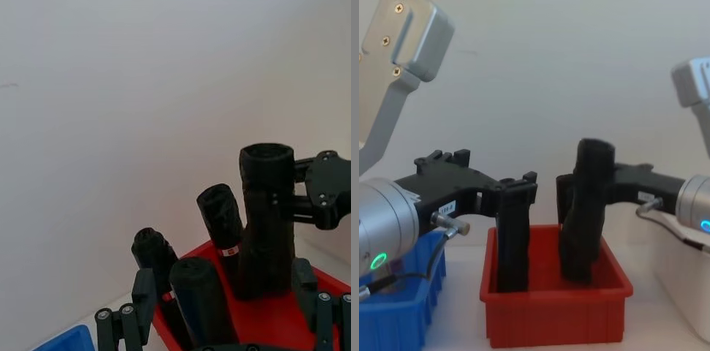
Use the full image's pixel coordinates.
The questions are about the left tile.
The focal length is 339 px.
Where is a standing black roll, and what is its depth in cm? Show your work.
Position in the image: (197, 296)
Opposite edges: (180, 309), (224, 295)
Size in the image = sqrt((224 - 180)^2 + (309 - 295)^2) = 46 px
True size: about 3.9 cm
Distance = focal length * true size / size in the image = 339 * 3.9 / 46 = 28.7 cm
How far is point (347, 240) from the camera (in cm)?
43.7
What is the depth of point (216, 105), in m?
0.558
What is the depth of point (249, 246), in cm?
32.2
